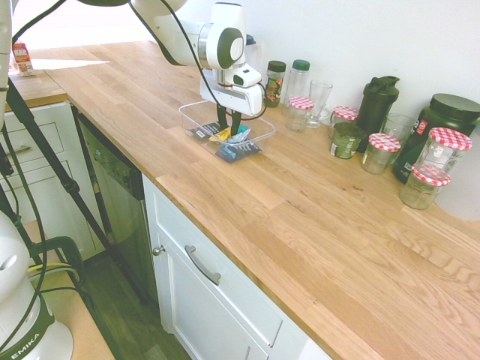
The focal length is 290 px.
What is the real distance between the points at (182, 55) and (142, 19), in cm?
11.6
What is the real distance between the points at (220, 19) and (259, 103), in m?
0.221
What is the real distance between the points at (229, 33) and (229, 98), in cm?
20.0
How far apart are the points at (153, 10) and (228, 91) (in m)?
0.341
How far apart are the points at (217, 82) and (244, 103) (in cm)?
9.5
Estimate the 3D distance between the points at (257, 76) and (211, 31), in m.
0.172
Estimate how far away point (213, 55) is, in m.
0.621
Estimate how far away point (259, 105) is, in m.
0.772
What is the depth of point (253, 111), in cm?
76.1
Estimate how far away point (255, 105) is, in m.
0.757
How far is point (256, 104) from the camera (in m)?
0.758
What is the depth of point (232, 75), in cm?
72.8
